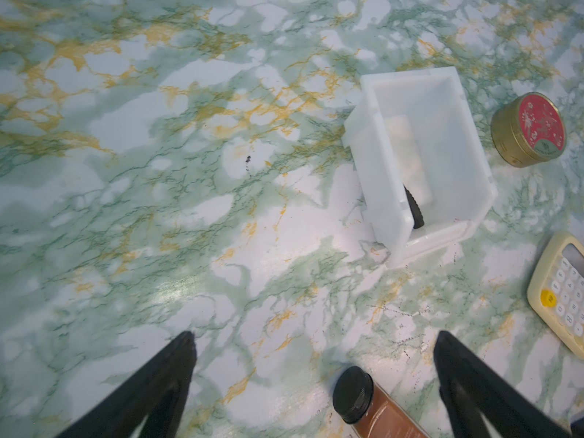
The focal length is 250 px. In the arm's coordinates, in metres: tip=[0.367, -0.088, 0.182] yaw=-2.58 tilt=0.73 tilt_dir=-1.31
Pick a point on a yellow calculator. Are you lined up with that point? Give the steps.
Yellow calculator: at (572, 291)
Where the gripper would land if lowered straight down: (265, 294)
Offset right in the image ≈ 0.413 m
Offset up in the image ≈ -0.008 m
Image right, in the arm's axes = (cos(yaw), sin(yaw)) = (cos(-2.58), sin(-2.58)) = (-0.846, -0.533)
Image up, in the arm's axes = (-sin(yaw), cos(yaw)) = (0.533, -0.846)
Move = offset right × image right + offset up × image up = 0.413 × (-0.846, -0.533) + (-0.008) × (0.533, -0.846) = (-0.354, -0.213) m
Target = tip + move = (0.367, -0.088) + (-0.354, -0.213) = (0.013, -0.301) m
Distance to move = √((-0.354)² + (-0.213)²) = 0.413 m
Lined up (within 0.02 m)? 0.413 ≥ 0.02, so no
